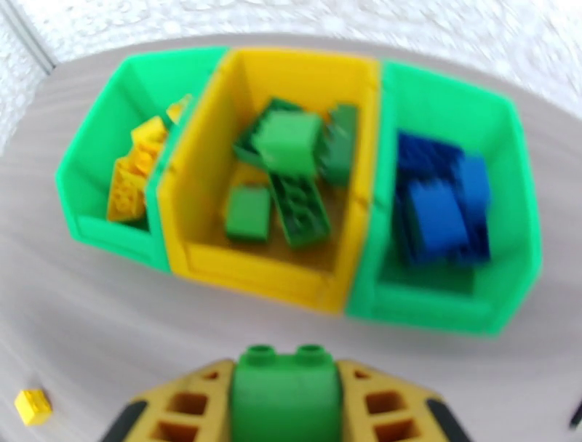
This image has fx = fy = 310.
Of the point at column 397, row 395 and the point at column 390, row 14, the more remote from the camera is the point at column 390, row 14.
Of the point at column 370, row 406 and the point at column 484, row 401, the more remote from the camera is the point at column 484, row 401.
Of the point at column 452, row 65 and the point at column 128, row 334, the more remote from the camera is the point at column 452, row 65.
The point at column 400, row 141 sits 23.1 centimeters from the camera.
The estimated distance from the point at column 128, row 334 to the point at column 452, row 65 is 46.9 centimeters.
